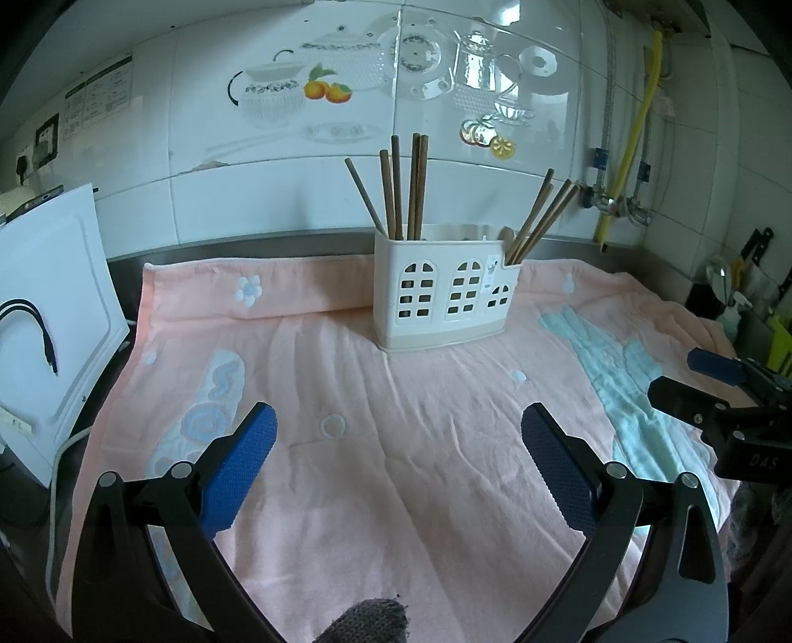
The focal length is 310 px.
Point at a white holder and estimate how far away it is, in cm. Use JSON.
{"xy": [444, 289], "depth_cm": 34.9}
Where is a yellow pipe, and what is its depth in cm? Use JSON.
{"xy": [600, 233], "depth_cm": 52.3}
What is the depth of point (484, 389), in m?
0.330
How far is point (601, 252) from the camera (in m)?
0.534
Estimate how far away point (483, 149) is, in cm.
40.4
